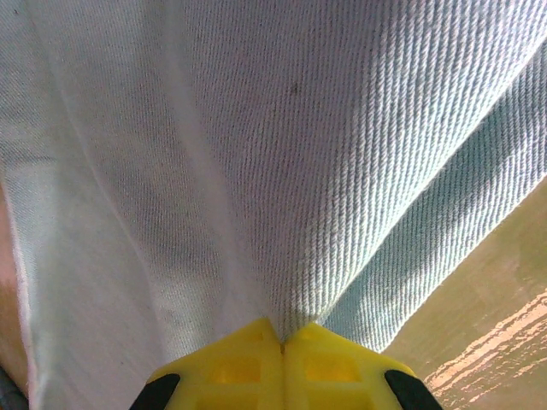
Query: Tell me: pixel (393, 358) or pixel (215, 14), which is nearer the camera?
Result: pixel (215, 14)
Query: Depth reading at pixel (423, 319) (inches)?
Result: about 4.5 in
Query: In this picture, how far from the camera is pixel (80, 86) (inches)?
Result: about 5.5 in
Query: How far does pixel (93, 114) sit from pixel (49, 41) (inches)?
Result: about 1.5 in
Query: Depth estimate for pixel (49, 41), please. (in inches)
Result: about 5.5 in
Query: Tell me the distance between the camera and pixel (214, 299). (in inches)
Result: about 5.5 in
Query: What is the distance between the camera and pixel (93, 114) (inches)?
Result: about 5.5 in
Query: Distance, pixel (423, 319) to pixel (80, 86) (inches)?
Result: about 6.4 in
